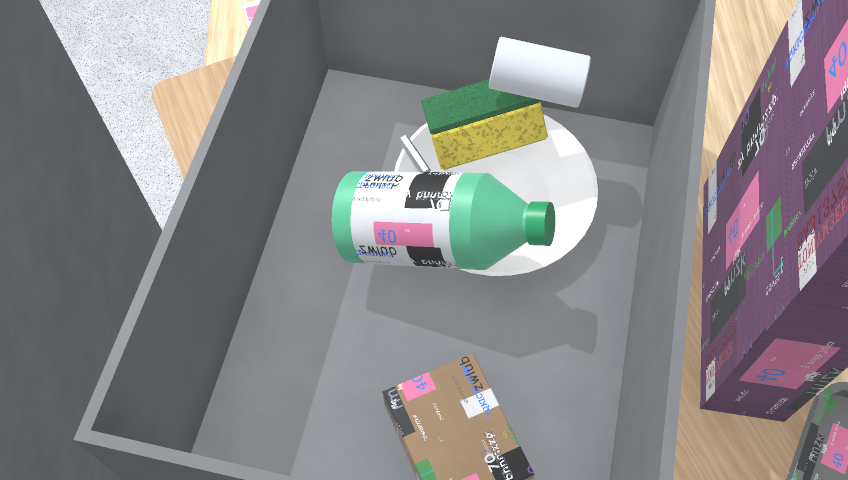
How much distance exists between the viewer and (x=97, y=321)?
121.0 centimetres

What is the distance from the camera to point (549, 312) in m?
0.67

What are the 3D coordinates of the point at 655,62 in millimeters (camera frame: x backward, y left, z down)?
(-682, -179, -137)

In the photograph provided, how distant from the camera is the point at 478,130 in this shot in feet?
2.17

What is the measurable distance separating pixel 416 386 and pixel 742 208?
0.25 metres

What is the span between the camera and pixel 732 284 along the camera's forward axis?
0.59m

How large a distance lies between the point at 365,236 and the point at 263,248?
0.375ft

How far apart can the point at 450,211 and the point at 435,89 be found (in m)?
0.21

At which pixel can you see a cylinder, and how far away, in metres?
(539, 72), 0.624 metres

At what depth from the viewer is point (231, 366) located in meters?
0.65

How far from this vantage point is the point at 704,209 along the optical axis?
707 mm

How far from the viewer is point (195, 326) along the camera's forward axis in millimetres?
575

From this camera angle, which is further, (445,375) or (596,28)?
(596,28)

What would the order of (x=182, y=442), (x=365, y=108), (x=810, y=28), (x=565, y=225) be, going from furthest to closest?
(x=365, y=108) → (x=565, y=225) → (x=182, y=442) → (x=810, y=28)

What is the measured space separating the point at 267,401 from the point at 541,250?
0.23 m

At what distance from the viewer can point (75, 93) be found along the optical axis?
3.817 feet

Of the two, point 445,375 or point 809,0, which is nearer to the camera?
point 809,0

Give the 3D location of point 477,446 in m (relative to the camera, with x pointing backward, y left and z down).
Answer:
(-0.586, -0.036, 0.137)
